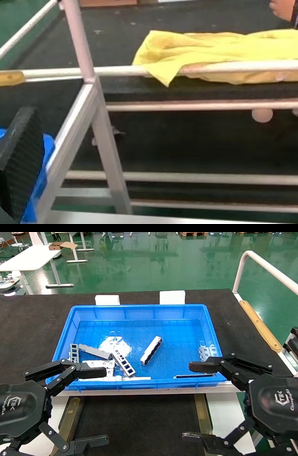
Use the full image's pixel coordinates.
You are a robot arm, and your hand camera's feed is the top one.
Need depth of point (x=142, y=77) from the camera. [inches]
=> 48.3 inches
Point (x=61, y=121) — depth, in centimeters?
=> 71.6 centimeters
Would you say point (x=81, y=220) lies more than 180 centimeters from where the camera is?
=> no
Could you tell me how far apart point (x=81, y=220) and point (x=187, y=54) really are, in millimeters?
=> 565 millimeters
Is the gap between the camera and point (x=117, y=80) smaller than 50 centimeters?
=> no
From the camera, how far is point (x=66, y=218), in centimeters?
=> 81.8 centimeters
